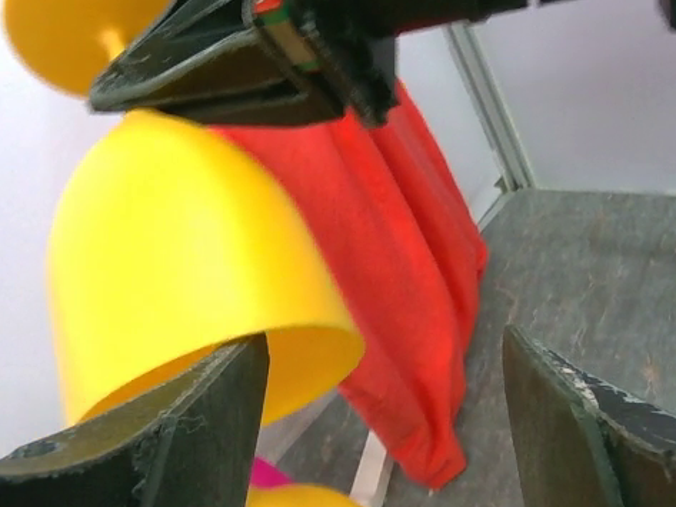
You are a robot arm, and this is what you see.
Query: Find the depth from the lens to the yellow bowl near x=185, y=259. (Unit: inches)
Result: 5.8 inches.
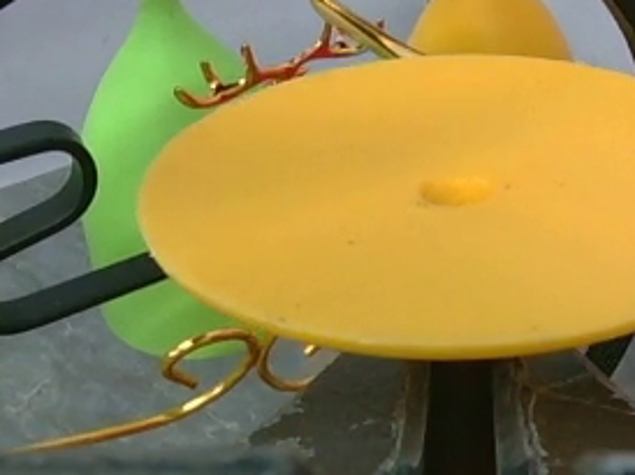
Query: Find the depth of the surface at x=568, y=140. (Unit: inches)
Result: 4.5 inches.
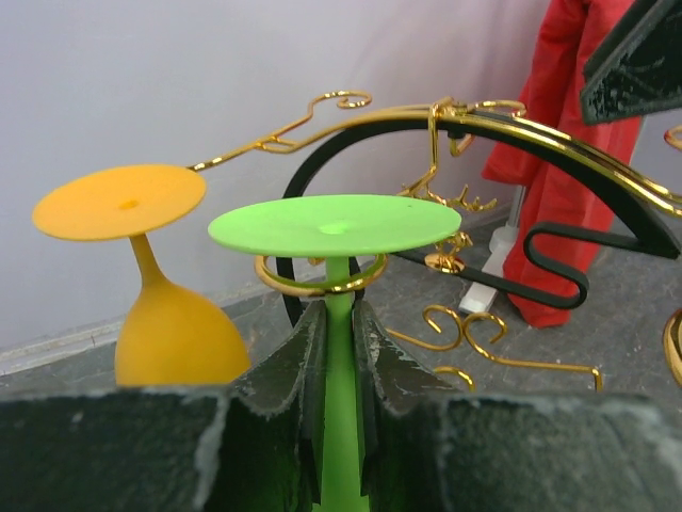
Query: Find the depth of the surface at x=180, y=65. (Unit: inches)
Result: 15.0 inches.
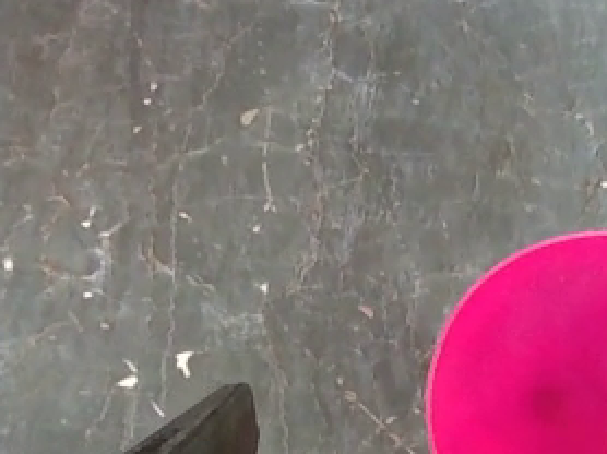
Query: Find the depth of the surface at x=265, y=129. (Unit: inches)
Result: 15.4 inches.
